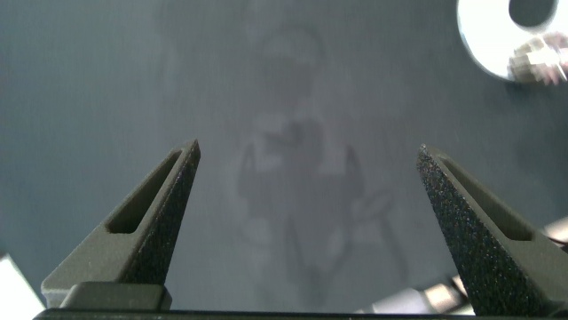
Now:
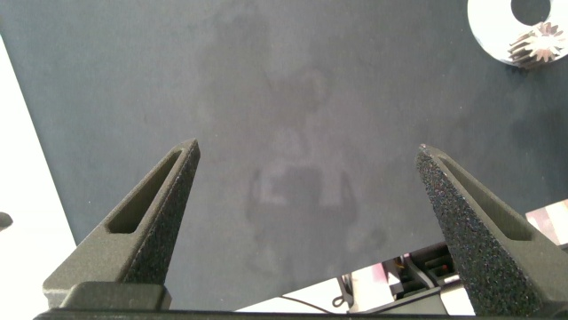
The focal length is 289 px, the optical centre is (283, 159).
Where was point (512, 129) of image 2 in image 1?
[514, 150]
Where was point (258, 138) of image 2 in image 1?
[234, 196]
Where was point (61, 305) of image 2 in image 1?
on the gripper
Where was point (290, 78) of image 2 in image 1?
[259, 126]
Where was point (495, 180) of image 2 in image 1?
hidden
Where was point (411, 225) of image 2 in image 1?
[410, 264]
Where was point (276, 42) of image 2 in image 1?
[236, 86]
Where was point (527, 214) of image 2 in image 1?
hidden
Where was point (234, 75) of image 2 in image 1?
[195, 130]
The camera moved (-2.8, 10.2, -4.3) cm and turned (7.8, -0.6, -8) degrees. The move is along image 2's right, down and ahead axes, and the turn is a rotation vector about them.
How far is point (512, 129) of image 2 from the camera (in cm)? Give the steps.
Match in image 1: (514, 150)
Lens distortion: small
With the camera's turn undone = (514, 150) rotated by (-7.8, 0.6, 8) degrees = (518, 223)
Disparity in y = 223 − 129 = 94 px
Pixels from centre = 223 − 159 = 64 px
Depth = (focal length × move down − pixels from centre × move ahead) / disparity = (289 × 10.2 − 64 × (-4.3)) / 94 = (2947.8 − (-275.2)) / 94 = 3223 / 94 = 34.3 cm
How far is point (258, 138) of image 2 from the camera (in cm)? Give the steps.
Match in image 1: (234, 196)
Lens distortion: small
With the camera's turn undone = (234, 196) rotated by (-7.8, 0.6, 8) degrees = (228, 229)
Disparity in y = 229 − 138 = 91 px
Pixels from centre = 229 − 159 = 70 px
Depth = (focal length × move down − pixels from centre × move ahead) / disparity = (289 × 10.2 − 70 × (-4.3)) / 91 = (2947.8 − (-301)) / 91 = 3248.8 / 91 = 35.7 cm
